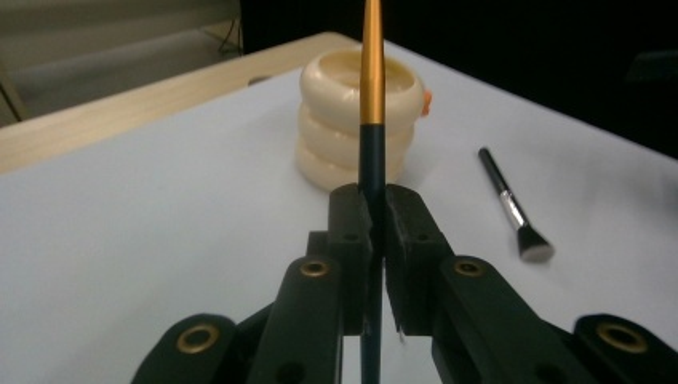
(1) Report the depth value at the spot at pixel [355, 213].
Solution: approximately 3.1 inches
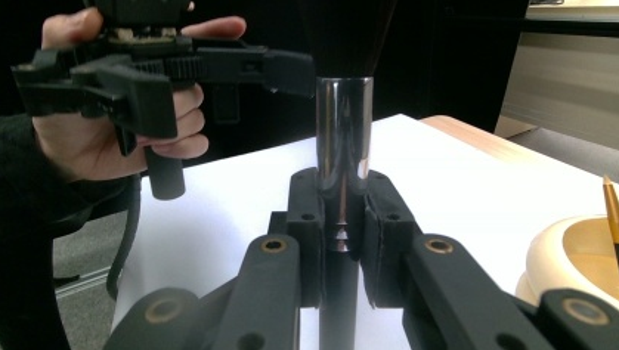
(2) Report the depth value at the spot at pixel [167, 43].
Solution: approximately 7.5 inches
